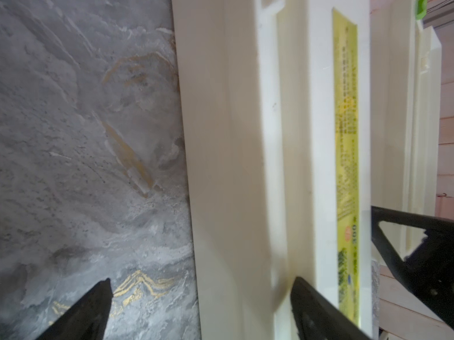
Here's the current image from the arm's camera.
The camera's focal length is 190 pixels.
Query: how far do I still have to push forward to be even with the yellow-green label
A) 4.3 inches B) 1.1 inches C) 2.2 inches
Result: C
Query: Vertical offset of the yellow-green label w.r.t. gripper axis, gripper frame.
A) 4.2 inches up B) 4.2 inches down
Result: A
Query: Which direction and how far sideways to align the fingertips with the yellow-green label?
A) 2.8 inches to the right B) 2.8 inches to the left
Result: A
